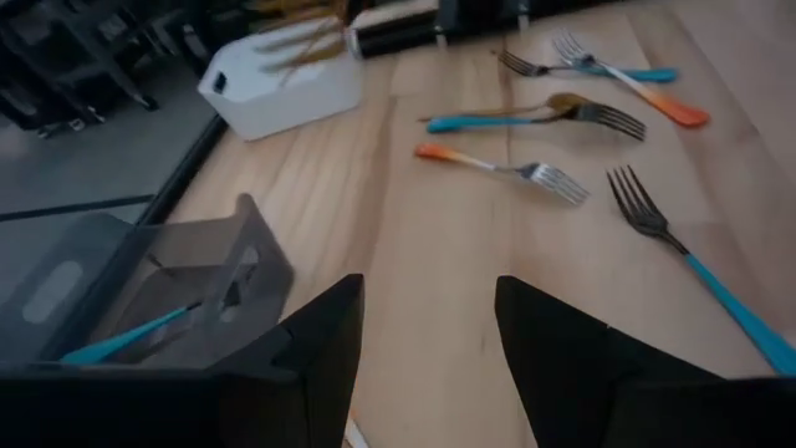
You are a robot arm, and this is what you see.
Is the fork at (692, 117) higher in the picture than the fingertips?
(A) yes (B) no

A

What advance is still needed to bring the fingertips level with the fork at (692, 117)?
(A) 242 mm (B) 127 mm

A

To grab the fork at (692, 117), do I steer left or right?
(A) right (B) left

A

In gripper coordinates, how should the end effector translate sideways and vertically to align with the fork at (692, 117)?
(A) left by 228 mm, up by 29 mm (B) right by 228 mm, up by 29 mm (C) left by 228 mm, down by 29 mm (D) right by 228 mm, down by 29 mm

B

